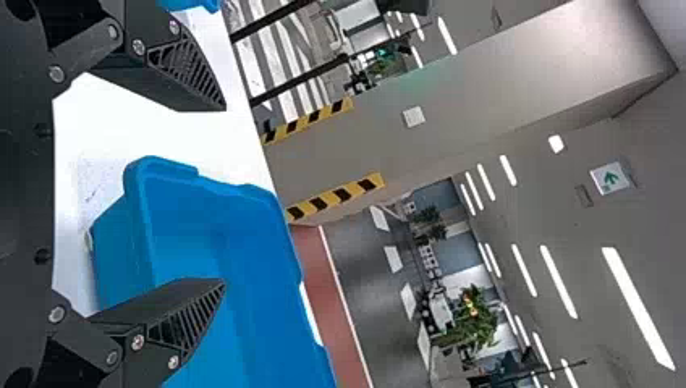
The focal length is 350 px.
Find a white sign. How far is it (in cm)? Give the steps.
Pixel: (610, 178)
Opposite edges: (606, 165), (616, 192)
Span in pixels = sqrt((616 - 606)**2 + (192 - 165)**2) = 29 px
Actual span ~ 24.1 cm
Distance from the camera = focal length * actual span / span in pixels = 350 * 24.1 / 29 = 290.9 cm
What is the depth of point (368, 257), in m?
5.124
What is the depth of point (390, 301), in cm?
554.5
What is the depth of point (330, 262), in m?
3.364
